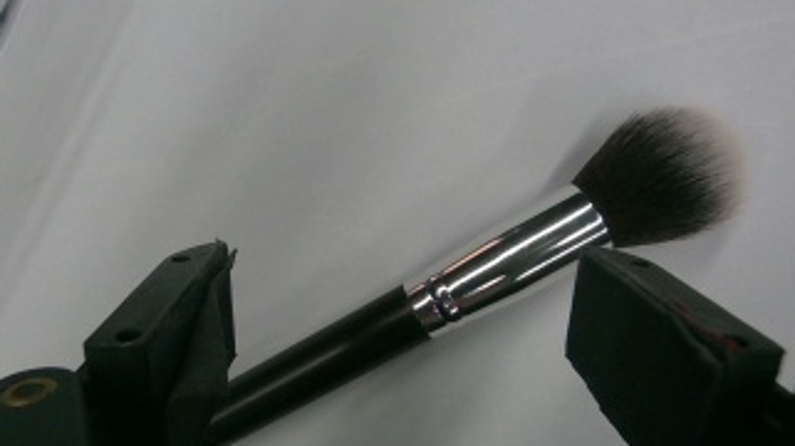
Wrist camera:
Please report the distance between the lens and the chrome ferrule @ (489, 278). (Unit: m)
Looks like 0.136 meters.
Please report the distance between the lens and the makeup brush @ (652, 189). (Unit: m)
Looks like 0.133 meters.
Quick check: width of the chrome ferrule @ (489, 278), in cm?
Around 1.6 centimeters across.
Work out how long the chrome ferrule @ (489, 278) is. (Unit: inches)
It comes to about 2.0 inches.
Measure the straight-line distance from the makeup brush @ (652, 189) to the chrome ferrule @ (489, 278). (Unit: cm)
They're about 4.6 centimeters apart.
